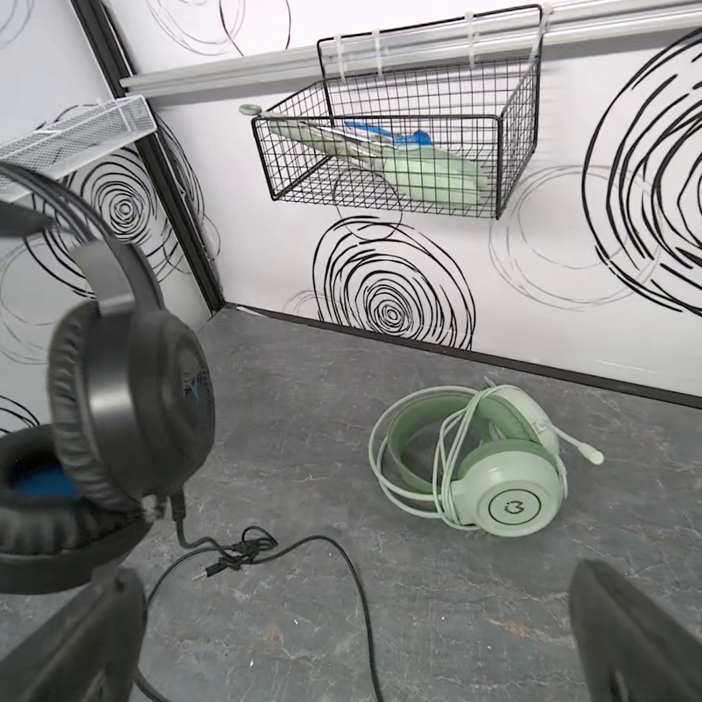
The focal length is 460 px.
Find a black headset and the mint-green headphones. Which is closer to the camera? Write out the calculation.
Black headset: at (35, 500), depth ≈ 22.4 cm
Mint-green headphones: at (502, 488), depth ≈ 44.7 cm
Comparison: 22.4 < 44.7
Answer: black headset
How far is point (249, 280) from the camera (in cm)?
96.9
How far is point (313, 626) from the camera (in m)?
0.466
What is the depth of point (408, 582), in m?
0.479
